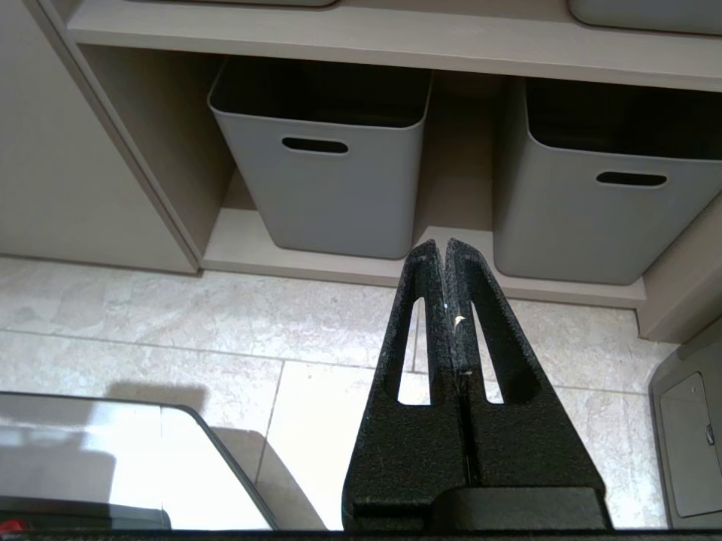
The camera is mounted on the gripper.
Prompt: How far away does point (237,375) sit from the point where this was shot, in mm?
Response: 764 mm

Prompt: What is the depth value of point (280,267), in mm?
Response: 831 mm

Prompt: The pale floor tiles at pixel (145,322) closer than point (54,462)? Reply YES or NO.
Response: NO

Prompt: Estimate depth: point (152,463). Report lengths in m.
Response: 0.462 m

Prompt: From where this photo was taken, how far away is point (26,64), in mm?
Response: 501 mm

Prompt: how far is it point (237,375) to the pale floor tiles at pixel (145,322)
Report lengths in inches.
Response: 7.3 in

